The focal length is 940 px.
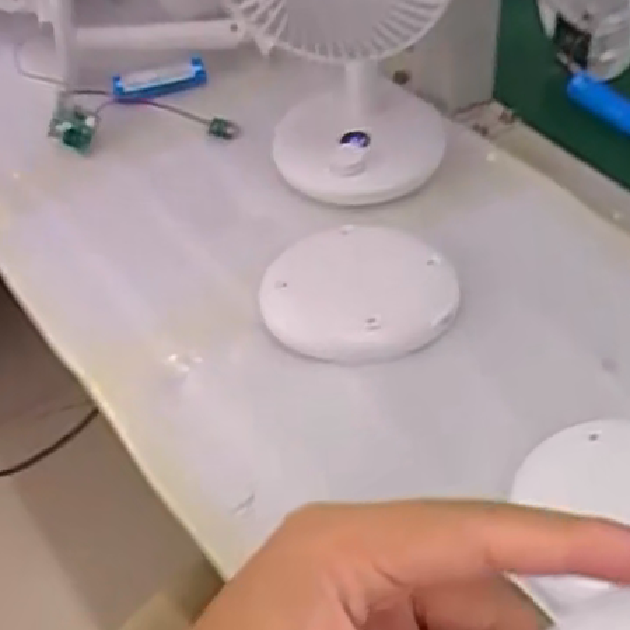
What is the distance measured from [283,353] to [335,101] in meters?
0.204

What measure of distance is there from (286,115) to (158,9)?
0.148 meters

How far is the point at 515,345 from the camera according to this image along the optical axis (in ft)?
1.638

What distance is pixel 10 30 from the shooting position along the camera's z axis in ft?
2.509

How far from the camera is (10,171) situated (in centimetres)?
65.5

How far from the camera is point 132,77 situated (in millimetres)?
719

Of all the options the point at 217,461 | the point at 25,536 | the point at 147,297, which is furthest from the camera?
the point at 25,536

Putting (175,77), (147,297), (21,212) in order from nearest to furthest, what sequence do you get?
(147,297), (21,212), (175,77)

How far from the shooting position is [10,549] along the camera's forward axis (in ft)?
4.842

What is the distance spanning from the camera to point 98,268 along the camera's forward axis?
1.965 ft

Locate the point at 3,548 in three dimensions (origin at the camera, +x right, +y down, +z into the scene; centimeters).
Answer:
(-48.8, 36.6, 147.6)

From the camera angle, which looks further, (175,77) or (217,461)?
(175,77)

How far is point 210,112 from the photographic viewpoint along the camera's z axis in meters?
0.672

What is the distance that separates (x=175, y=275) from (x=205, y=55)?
0.676 ft

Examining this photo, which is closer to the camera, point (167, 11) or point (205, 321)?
point (205, 321)

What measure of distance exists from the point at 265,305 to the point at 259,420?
6.5 cm

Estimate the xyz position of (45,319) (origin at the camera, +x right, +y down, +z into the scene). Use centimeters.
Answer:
(-16.1, 0.3, 56.7)

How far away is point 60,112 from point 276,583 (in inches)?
20.41

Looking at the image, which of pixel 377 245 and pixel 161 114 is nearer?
pixel 377 245

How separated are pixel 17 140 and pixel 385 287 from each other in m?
0.320

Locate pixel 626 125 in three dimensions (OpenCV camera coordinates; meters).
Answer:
(0.231, -0.140, 0.700)

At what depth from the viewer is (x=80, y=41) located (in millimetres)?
695

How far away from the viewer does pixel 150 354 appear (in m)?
0.532
